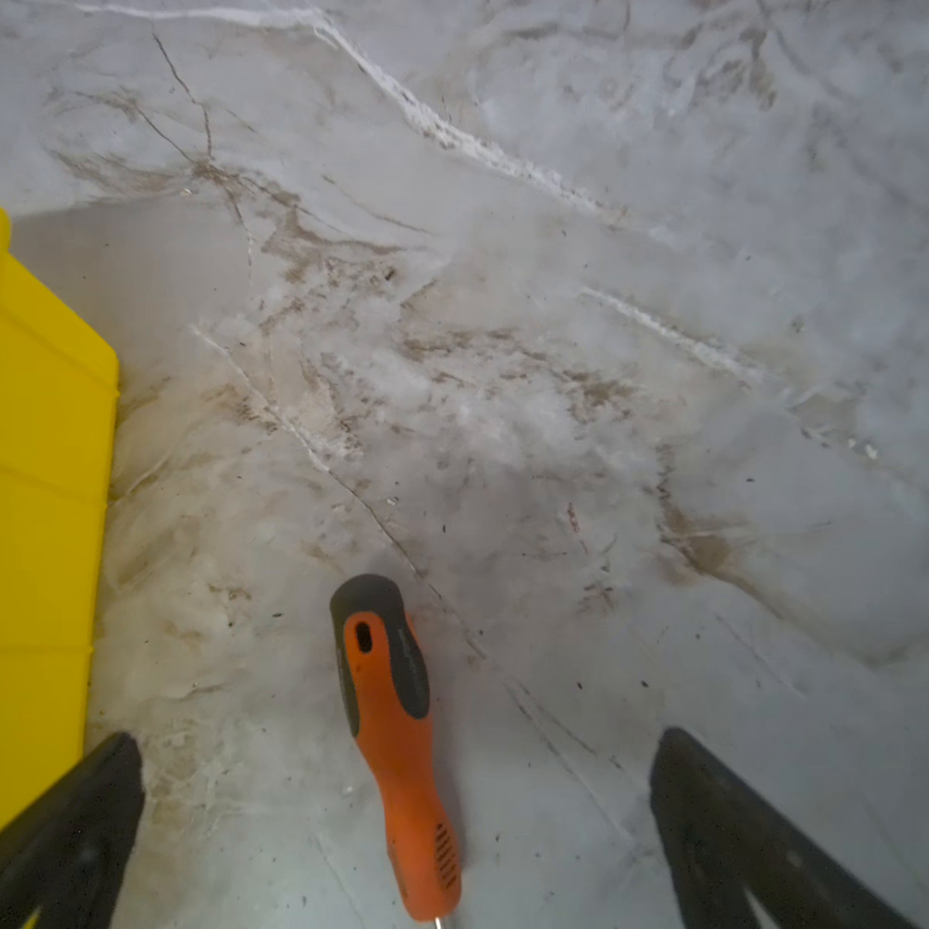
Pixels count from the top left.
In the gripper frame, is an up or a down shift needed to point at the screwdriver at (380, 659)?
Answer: Down.
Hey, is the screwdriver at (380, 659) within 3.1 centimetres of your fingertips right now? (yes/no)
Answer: No.
